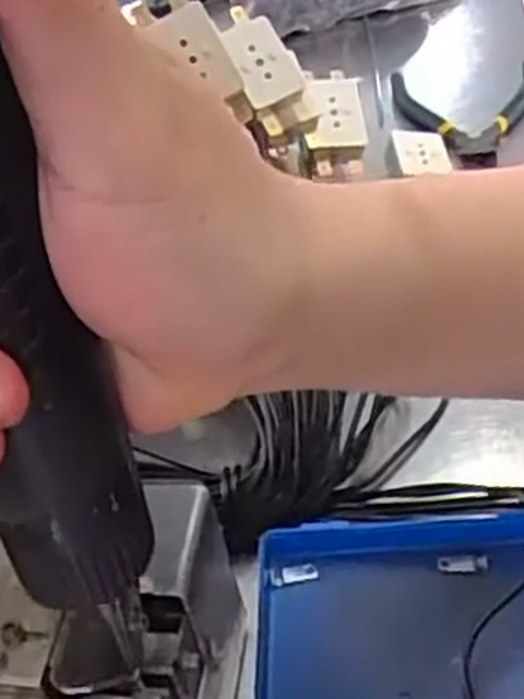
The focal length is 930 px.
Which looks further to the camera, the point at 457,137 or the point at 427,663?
the point at 457,137

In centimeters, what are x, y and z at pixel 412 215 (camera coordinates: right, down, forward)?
(3.5, -3.2, 21.9)

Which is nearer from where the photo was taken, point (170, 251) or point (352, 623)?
point (170, 251)

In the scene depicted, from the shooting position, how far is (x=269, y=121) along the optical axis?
0.39 meters

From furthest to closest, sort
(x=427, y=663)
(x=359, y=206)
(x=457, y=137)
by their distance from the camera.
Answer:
(x=457, y=137) > (x=427, y=663) > (x=359, y=206)

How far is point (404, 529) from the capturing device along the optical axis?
0.34 metres

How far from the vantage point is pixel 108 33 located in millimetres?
146

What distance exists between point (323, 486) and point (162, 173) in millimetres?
231

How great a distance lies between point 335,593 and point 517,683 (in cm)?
6.6

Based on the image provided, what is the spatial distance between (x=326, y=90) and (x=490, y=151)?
0.14 meters

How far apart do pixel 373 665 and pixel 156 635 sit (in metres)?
0.09

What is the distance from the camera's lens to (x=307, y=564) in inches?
13.75

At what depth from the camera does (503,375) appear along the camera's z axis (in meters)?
0.26

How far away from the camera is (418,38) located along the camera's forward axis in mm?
706

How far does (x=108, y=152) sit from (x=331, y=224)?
0.06 meters

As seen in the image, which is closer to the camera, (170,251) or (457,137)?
(170,251)

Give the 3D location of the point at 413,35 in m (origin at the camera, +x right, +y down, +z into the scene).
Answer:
(0.116, -0.241, 0.703)

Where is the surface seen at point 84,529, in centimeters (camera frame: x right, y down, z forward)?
(-3.8, 3.9, 20.3)

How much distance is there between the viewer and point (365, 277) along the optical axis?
20.3cm

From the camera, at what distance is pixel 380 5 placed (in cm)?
69.7

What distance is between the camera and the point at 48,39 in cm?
14.1

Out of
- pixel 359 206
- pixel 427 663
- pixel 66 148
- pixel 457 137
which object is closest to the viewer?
pixel 66 148
